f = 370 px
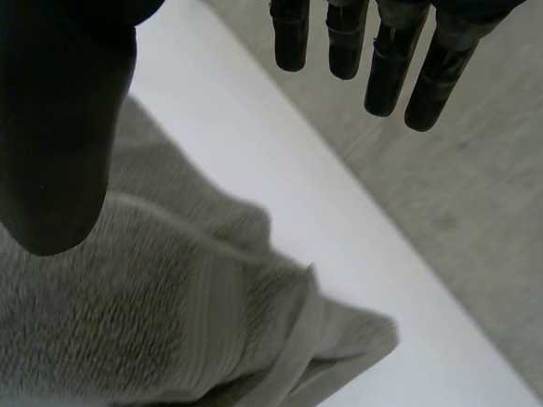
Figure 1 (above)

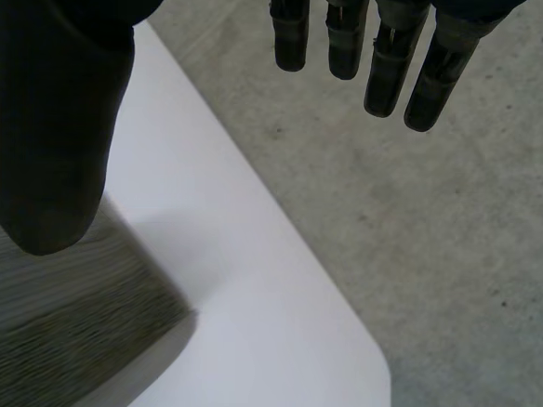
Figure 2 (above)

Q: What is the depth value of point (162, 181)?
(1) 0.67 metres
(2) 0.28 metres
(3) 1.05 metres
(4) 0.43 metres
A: 4
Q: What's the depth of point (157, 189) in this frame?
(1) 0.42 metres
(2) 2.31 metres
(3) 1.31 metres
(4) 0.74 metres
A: 1
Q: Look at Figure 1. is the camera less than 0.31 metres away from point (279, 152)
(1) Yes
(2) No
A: 2
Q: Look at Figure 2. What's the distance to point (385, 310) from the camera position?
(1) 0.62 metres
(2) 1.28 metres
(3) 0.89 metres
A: 1
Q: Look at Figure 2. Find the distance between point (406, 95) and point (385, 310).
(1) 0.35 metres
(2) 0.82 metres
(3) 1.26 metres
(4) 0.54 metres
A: 1
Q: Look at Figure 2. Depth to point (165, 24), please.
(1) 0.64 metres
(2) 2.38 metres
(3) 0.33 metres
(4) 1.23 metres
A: 1
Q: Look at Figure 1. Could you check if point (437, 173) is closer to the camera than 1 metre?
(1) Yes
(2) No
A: 1
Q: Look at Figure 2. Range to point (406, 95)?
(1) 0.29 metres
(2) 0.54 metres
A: 2
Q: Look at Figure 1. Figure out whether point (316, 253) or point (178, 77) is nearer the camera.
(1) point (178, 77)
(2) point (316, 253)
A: 2
